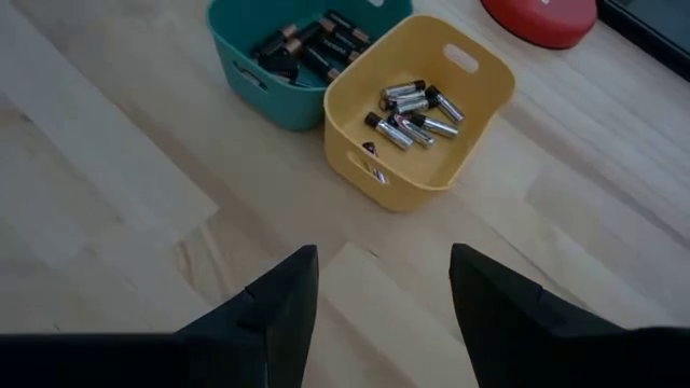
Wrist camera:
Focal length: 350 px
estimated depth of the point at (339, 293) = 23 cm
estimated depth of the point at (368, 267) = 24 cm
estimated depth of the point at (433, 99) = 31 cm
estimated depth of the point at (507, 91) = 28 cm
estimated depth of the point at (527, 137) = 34 cm
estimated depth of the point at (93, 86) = 26 cm
